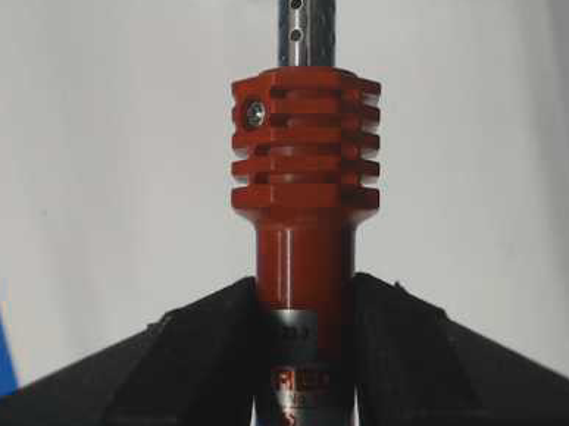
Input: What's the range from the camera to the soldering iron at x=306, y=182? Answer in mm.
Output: 150
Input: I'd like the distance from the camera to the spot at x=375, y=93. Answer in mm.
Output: 158
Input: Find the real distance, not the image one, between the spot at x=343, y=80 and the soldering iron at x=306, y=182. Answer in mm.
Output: 17
